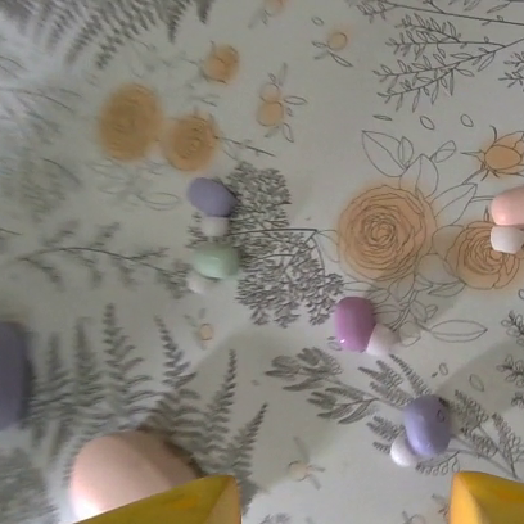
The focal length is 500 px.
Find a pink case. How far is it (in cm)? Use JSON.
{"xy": [118, 474], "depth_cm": 20.4}
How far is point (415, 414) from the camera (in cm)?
18.1
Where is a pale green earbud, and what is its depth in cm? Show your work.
Pixel: (217, 263)
Opposite edges: (192, 260), (239, 260)
Size in pixels = 239 - 192 = 47 px
True size ~ 2.0 cm
Distance from the camera = focal length * true size / size in pixels = 500 * 2.0 / 47 = 21.3 cm
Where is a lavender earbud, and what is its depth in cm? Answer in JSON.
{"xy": [209, 195], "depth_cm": 21.8}
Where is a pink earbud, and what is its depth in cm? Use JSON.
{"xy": [518, 207], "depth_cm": 17.5}
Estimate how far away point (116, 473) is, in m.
0.204
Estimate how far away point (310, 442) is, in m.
0.207
